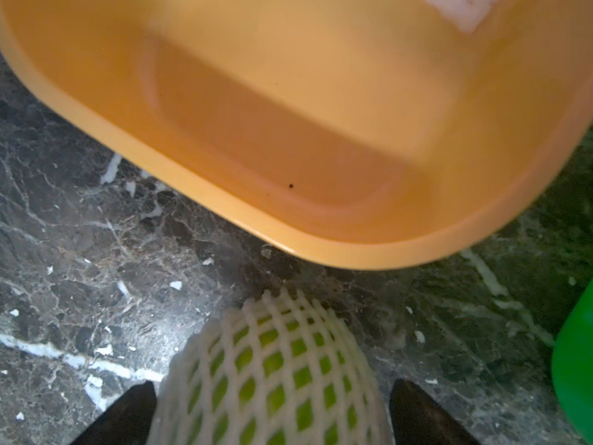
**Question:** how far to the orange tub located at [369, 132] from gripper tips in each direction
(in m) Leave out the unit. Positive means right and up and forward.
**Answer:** (0.044, 0.072, 0.069)

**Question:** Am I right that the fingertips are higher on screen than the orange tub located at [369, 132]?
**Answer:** no

